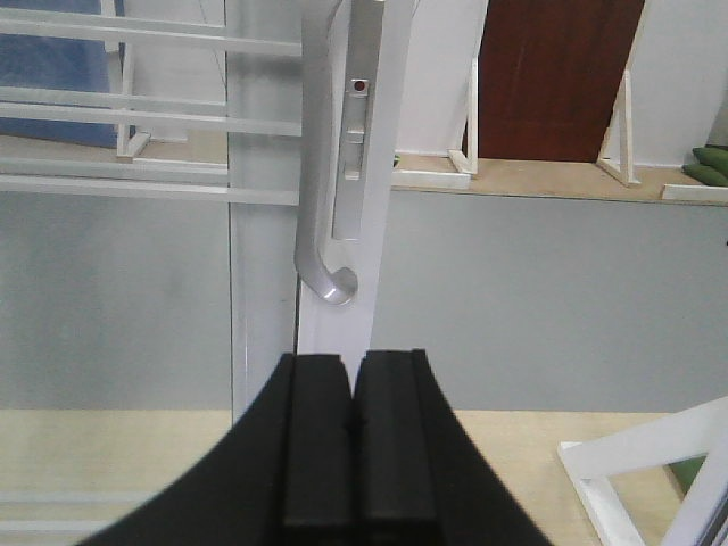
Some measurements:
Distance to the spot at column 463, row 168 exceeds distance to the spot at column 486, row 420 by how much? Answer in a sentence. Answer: Relative to the spot at column 486, row 420, the spot at column 463, row 168 is further back by 1.66 m.
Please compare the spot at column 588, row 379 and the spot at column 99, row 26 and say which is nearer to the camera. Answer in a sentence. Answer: Comparing how far the spot at column 588, row 379 and the spot at column 99, row 26 are from the camera, the nearer is the spot at column 99, row 26.
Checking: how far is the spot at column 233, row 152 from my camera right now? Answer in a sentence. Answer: Looking through the camera, the spot at column 233, row 152 is about 0.48 m away.
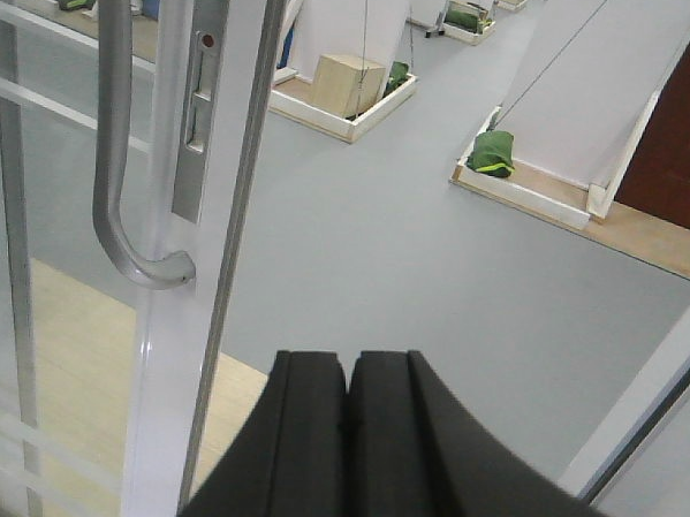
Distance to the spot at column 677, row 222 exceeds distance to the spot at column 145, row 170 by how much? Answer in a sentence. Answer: Relative to the spot at column 145, row 170, the spot at column 677, row 222 is further back by 2.40 m.
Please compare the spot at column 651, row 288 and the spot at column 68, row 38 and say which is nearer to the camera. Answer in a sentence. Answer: Comparing how far the spot at column 651, row 288 and the spot at column 68, row 38 are from the camera, the nearer is the spot at column 68, row 38.
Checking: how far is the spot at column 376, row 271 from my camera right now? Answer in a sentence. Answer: Looking through the camera, the spot at column 376, row 271 is about 1.88 m away.
